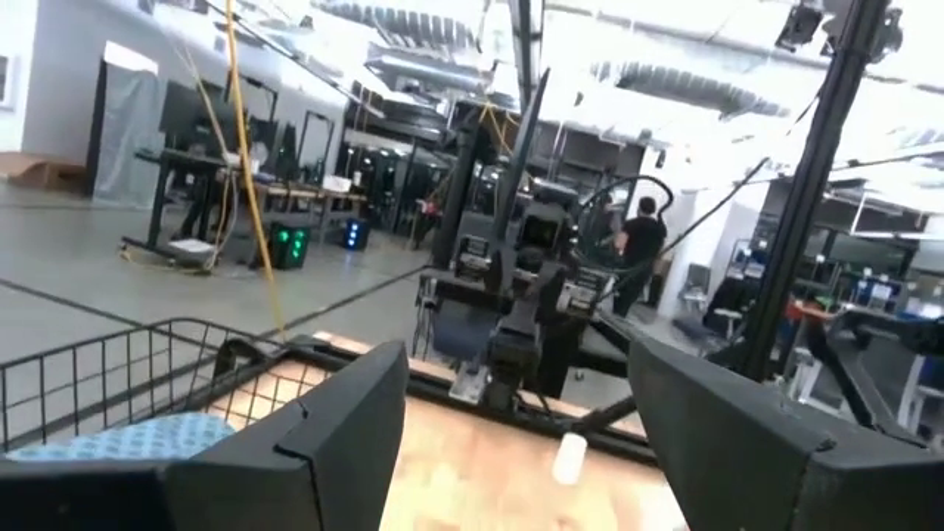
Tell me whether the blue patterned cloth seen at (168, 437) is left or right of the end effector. Left
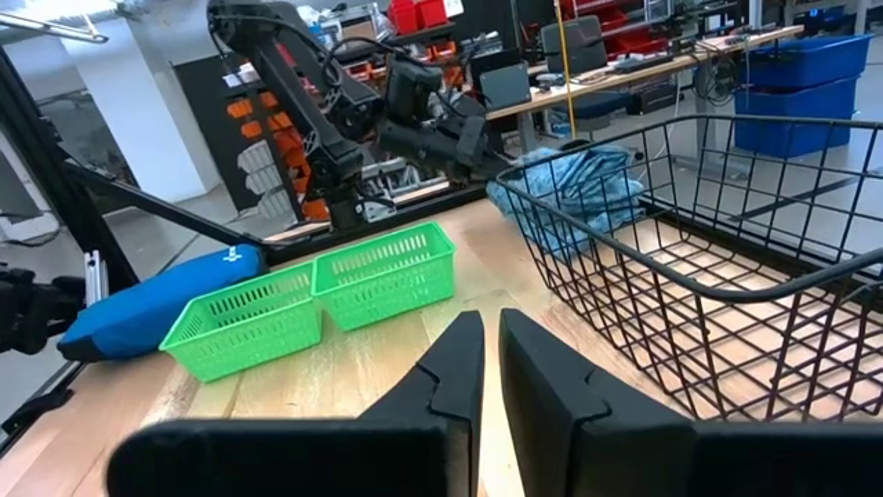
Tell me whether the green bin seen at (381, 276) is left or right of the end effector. Left
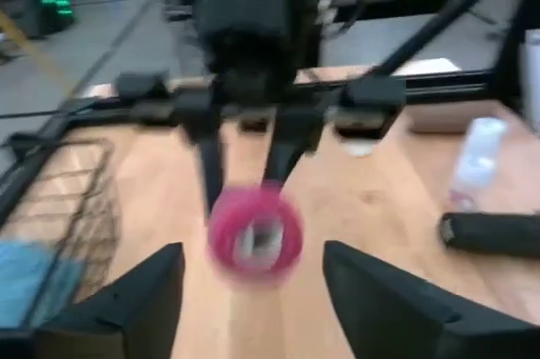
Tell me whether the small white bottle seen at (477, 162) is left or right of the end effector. Right
